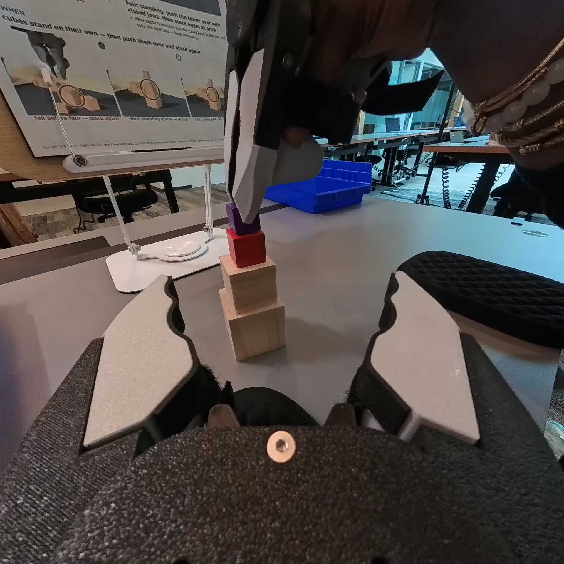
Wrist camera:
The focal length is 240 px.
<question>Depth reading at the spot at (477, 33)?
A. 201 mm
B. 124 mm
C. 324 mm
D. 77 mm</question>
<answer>B.</answer>
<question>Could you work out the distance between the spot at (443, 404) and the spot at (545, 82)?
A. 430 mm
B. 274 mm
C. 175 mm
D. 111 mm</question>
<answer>C.</answer>
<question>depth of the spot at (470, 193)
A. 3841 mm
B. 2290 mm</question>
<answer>B.</answer>
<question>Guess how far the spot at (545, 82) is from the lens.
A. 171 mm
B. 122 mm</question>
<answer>B.</answer>
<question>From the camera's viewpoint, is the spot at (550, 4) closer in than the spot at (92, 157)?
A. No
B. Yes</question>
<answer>B.</answer>
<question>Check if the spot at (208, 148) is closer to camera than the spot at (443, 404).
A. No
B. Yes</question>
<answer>A.</answer>
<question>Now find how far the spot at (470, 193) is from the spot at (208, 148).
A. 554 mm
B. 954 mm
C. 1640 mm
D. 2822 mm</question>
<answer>D.</answer>
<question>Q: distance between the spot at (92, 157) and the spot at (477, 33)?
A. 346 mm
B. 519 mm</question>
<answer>A.</answer>
